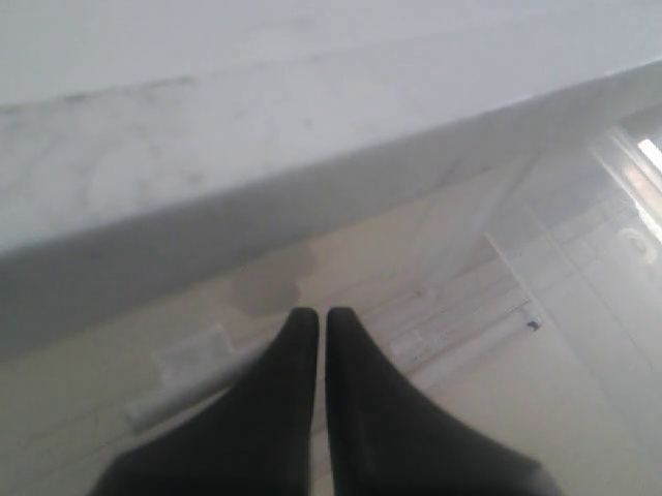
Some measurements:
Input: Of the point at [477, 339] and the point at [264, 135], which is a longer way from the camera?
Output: The point at [477, 339].
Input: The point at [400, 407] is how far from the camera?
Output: About 74 mm.
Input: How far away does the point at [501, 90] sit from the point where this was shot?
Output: About 82 mm.
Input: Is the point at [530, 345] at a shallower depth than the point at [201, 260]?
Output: No.
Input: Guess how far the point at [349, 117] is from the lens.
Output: About 67 mm.
